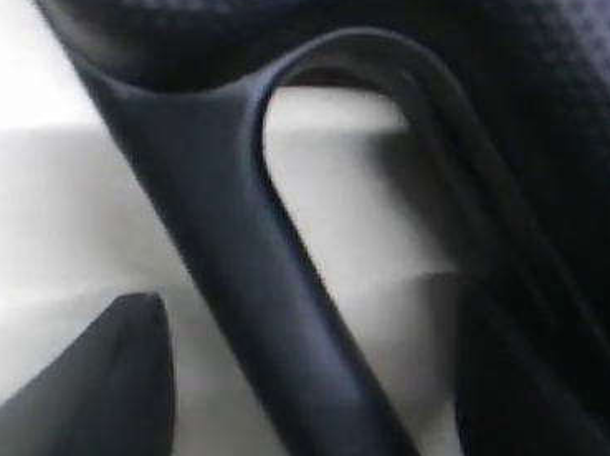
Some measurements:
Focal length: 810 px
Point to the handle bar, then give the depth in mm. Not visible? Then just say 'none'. 281,306, 94mm
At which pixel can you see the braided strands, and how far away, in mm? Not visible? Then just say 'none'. none
